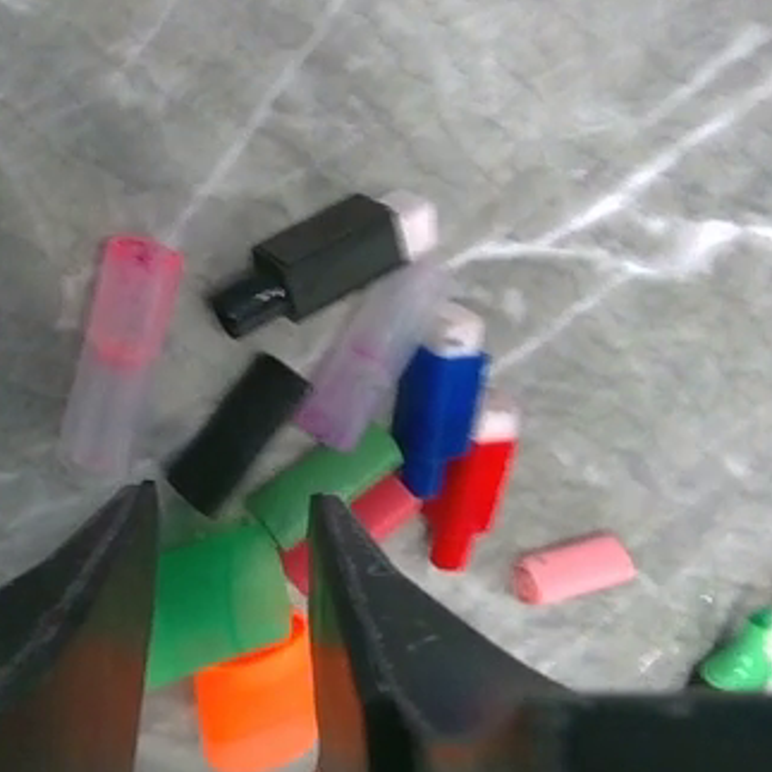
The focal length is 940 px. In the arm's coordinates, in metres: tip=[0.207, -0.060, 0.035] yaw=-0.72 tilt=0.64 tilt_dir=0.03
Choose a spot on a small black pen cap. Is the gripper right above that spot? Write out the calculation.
Small black pen cap: at (266, 393)
Going straight down, the gripper lands at: (167, 436)
Gap right in the image ≈ 0.017 m
Gap up in the image ≈ 0.007 m
Image right, in the arm's axes = (cos(yaw), sin(yaw)) = (cos(-0.72), sin(-0.72)) = (0.752, -0.659)
Image up, in the arm's axes = (-sin(yaw), cos(yaw)) = (0.659, 0.752)
Move = gap right × image right + gap up × image up = 0.017 × (0.752, -0.659) + 0.007 × (0.659, 0.752) = (0.017, -0.006) m
Target = tip + move = (0.207, -0.060) + (0.017, -0.006) = (0.224, -0.066) m
Length of the move = √(0.017² + (-0.006)²) = 0.018 m
Lined up (within 0.02 m)? 0.018 < 0.02, so yes
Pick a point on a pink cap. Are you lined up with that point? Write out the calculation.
Pink cap: at (135, 285)
Going straight down, the gripper lands at: (167, 436)
Gap right in the image ≈ -0.007 m
Gap up in the image ≈ 0.032 m
Image right, in the arm's axes = (cos(yaw), sin(yaw)) = (cos(-0.72), sin(-0.72)) = (0.752, -0.659)
Image up, in the arm's axes = (-sin(yaw), cos(yaw)) = (0.659, 0.752)
Move = gap right × image right + gap up × image up = -0.007 × (0.752, -0.659) + 0.032 × (0.659, 0.752) = (0.016, 0.029) m
Target = tip + move = (0.207, -0.060) + (0.016, 0.029) = (0.223, -0.031) m
Length of the move = √(0.016² + 0.029²) = 0.033 m
Lined up (within 0.02 m)? 0.033 ≥ 0.02, so no
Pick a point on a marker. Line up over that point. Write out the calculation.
Marker: at (357, 240)
Going straight down, the gripper lands at: (167, 436)
Gap right in the image ≈ 0.031 m
Gap up in the image ≈ 0.036 m
Image right, in the arm's axes = (cos(yaw), sin(yaw)) = (cos(-0.72), sin(-0.72)) = (0.752, -0.659)
Image up, in the arm's axes = (-sin(yaw), cos(yaw)) = (0.659, 0.752)
Move = gap right × image right + gap up × image up = 0.031 × (0.752, -0.659) + 0.036 × (0.659, 0.752) = (0.047, 0.007) m
Target = tip + move = (0.207, -0.060) + (0.047, 0.007) = (0.254, -0.053) m
Length of the move = √(0.047² + 0.007²) = 0.048 m
Lined up before moving (within 0.02 m)? 0.048 ≥ 0.02, so no
